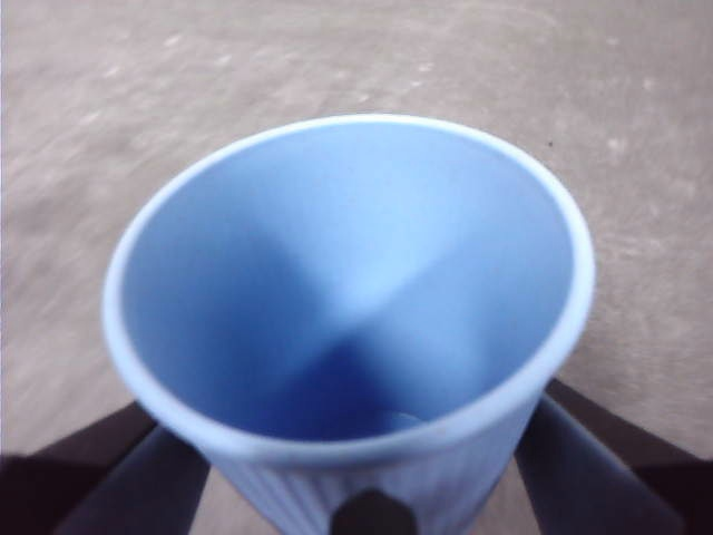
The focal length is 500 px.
[request] What is the depth value of point (650, 333)?
[reply] Around 22.4 centimeters.
[request] which is nearer, point (345, 181) or point (47, 78)
[reply] Closer: point (345, 181)
[request] Distance of point (518, 278) from the lens?
[reply] Estimated at 9.7 centimeters.
[request] Let me know the depth of point (266, 361).
[reply] Roughly 12.5 centimeters.
[request] Quick one: depth of point (386, 363)?
[reply] Depth: 14.5 centimeters.
